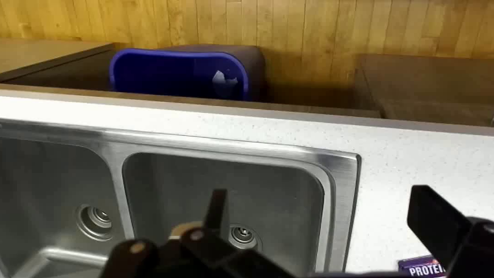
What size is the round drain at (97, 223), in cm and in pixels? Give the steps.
True size ≈ 8.5 cm
Edge pixels: (77, 220), (111, 226)
Size in the image = √((111 - 77)² + (226 - 220)²) = 35 px
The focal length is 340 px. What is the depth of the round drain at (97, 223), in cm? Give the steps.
Depth = focal length × true size / size in the image = 340 × 8.5 / 35 = 82.6 cm
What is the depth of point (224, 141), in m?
0.524
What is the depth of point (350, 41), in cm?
119.7
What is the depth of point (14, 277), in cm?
84.6
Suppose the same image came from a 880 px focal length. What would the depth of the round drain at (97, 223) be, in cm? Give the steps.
Depth = focal length × true size / size in the image = 880 × 8.5 / 35 = 213.7 cm
